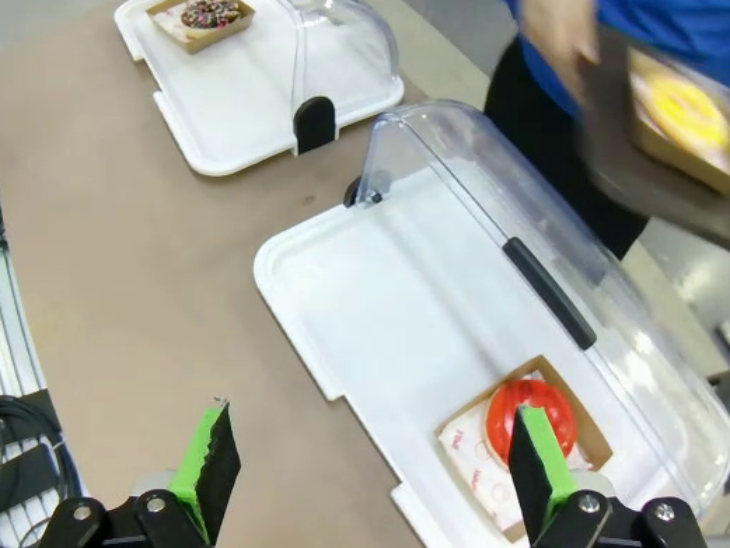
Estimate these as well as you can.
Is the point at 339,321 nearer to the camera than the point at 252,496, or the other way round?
The point at 252,496

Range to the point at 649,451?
475 mm

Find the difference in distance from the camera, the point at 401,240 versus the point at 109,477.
145 mm

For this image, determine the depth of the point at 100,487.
413 mm

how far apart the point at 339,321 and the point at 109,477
279 mm

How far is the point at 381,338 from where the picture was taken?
508 mm

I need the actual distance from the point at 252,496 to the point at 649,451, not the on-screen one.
419 mm

